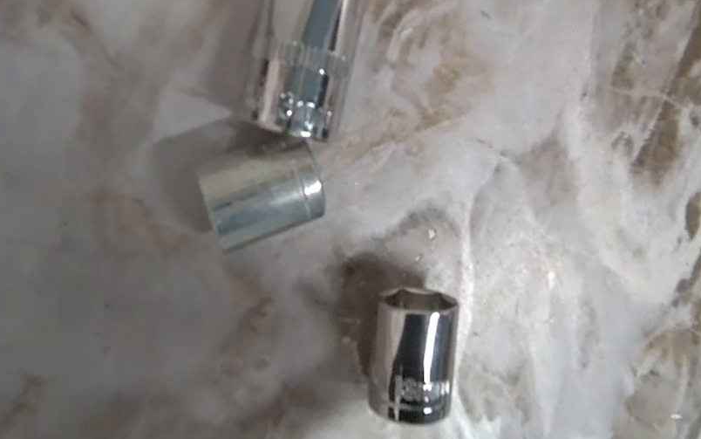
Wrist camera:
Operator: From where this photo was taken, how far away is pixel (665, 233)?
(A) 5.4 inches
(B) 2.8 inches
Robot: A
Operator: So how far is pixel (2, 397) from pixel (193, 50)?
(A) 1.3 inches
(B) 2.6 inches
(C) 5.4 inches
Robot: B
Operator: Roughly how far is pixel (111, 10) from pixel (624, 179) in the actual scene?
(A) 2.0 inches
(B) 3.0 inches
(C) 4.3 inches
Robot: C
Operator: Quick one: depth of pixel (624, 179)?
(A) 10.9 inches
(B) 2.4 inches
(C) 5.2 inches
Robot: C
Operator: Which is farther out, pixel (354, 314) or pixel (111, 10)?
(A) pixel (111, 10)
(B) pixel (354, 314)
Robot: B
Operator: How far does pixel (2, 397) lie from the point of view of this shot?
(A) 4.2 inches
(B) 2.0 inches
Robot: A
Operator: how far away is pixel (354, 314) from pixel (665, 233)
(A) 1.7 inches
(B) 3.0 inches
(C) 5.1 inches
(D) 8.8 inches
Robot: B
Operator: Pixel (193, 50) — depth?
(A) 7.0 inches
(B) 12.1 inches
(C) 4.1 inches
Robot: C
